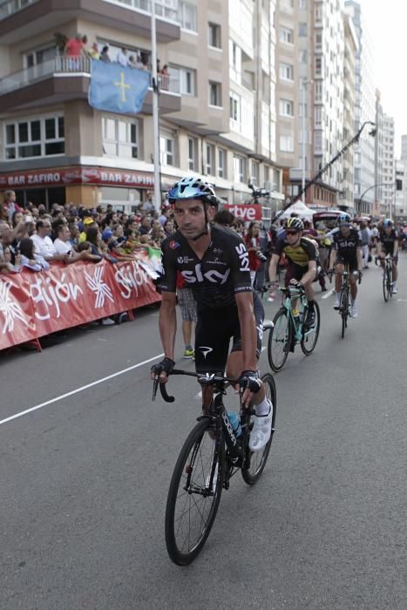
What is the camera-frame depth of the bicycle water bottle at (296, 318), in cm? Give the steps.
Edge pixels: (295, 306), (297, 328)
Physical size across the view ≈ 29.9 cm
Apparent size = sqrt((297 - 295)^2 + (328 - 306)^2) = 22 px
Focal length ≈ 610 px
Distance from the camera = focal length * physical size / apparent size = 610 * 29.9 / 22 = 829.0 cm
